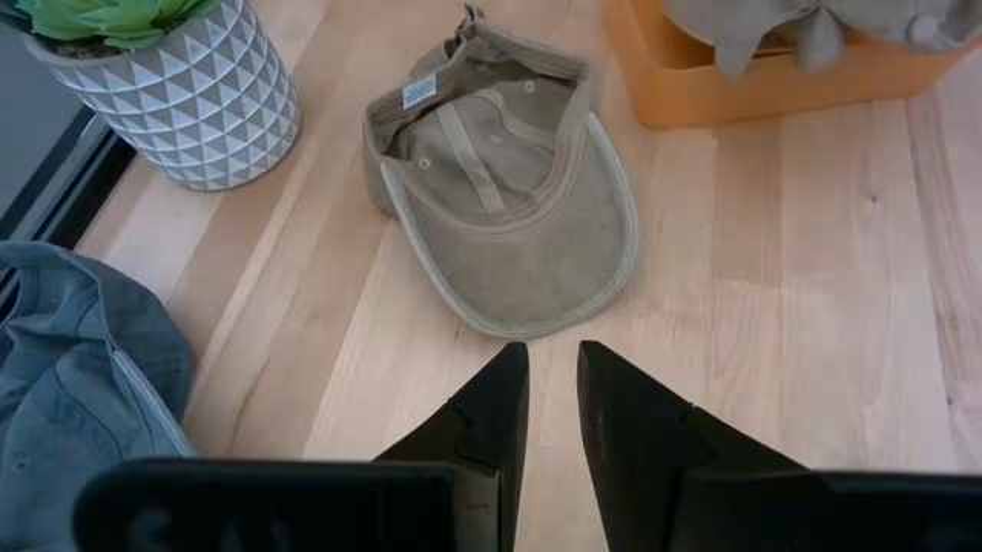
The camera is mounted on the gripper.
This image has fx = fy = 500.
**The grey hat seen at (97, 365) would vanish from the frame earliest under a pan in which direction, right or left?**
right

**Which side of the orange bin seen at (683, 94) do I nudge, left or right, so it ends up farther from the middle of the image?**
left

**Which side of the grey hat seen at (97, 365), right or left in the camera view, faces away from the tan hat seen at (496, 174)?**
left

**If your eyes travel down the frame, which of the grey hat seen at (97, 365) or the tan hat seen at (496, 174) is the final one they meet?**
the grey hat

